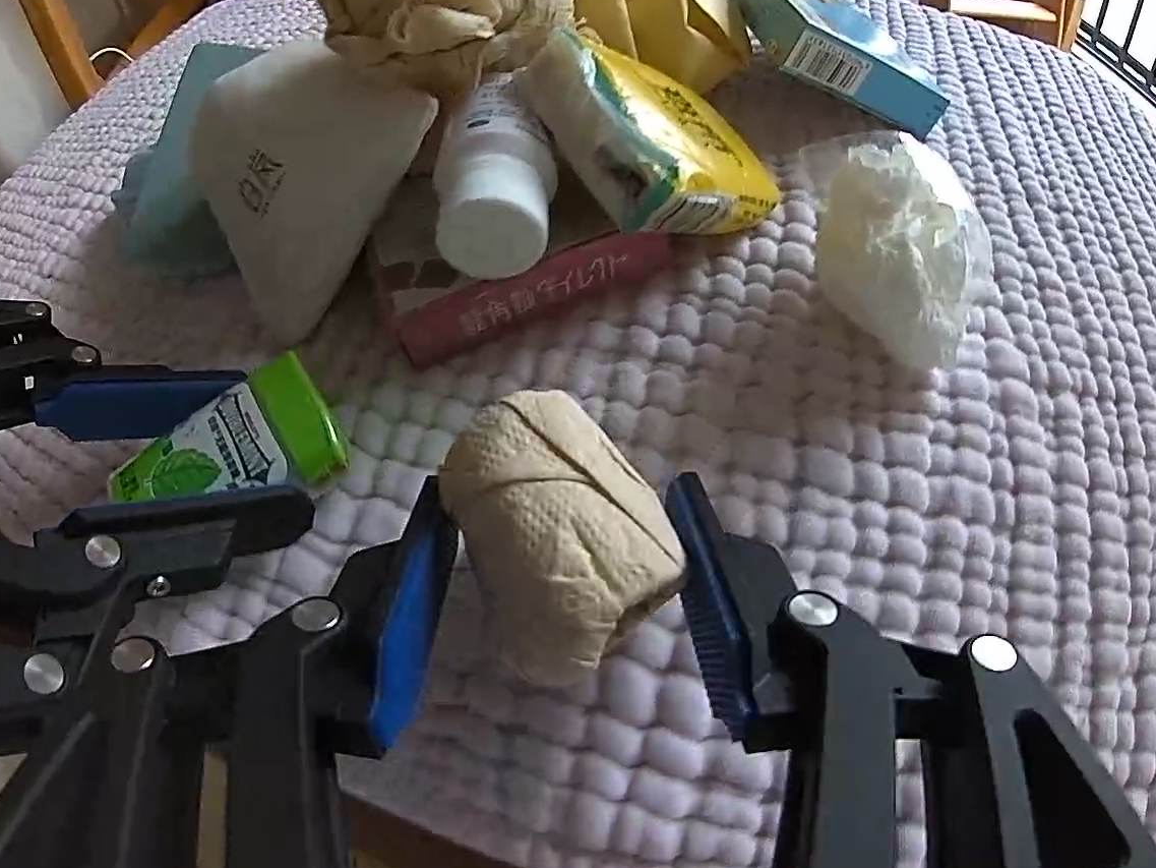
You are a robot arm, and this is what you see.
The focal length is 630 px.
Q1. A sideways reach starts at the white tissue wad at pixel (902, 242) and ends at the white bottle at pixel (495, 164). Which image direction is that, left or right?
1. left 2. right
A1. 1. left

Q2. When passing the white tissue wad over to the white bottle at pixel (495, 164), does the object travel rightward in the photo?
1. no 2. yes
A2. 1. no

